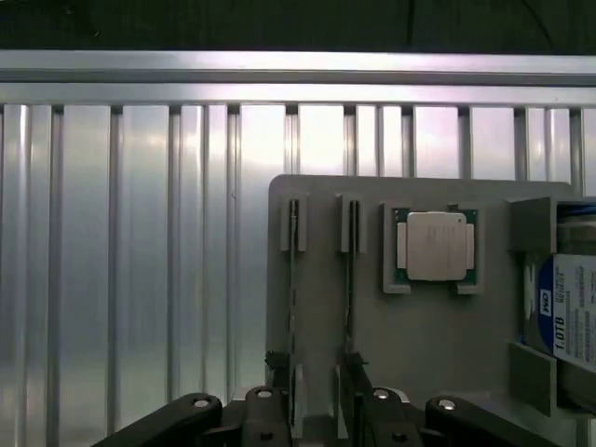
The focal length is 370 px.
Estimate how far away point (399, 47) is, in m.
1.110
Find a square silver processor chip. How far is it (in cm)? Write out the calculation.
Location: (434, 244)
Endpoints: (437, 212), (437, 280)
Size in the image = 280 - 212 = 68 px
Physical size ≈ 4.3 cm
Depth = focal length × physical size / size in the image = 370 × 4.3 / 68 = 23.4 cm
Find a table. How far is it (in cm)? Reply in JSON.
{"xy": [140, 261], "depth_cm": 24.3}
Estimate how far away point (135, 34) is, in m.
1.086
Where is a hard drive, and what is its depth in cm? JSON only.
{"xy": [562, 318], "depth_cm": 20.2}
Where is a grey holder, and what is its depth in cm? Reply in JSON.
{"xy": [419, 344], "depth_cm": 23.9}
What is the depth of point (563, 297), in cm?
20.2
